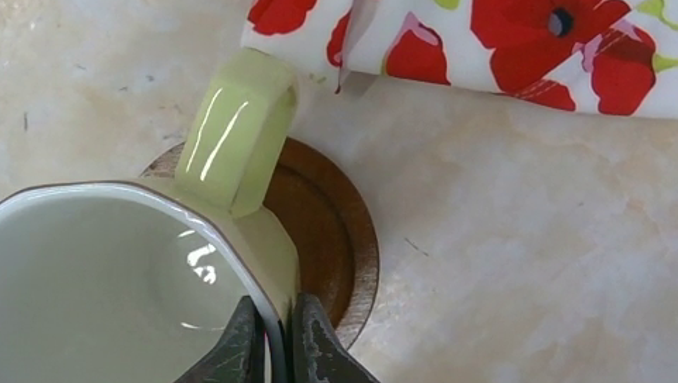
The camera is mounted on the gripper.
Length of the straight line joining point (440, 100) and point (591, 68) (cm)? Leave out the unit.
5.6

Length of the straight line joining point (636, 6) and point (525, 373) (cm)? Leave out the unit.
15.1

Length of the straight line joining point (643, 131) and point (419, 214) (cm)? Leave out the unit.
9.5

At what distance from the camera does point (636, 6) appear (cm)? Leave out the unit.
23.3

